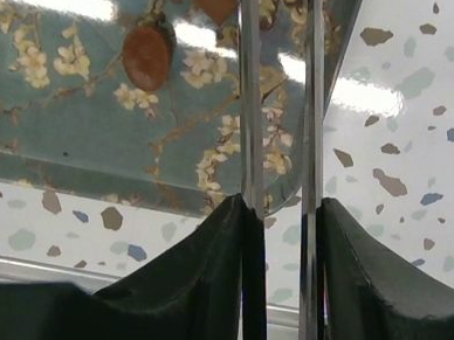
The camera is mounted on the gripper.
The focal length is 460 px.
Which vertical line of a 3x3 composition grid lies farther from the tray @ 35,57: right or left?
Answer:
right
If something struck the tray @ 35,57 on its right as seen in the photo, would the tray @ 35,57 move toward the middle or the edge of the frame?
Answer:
the edge
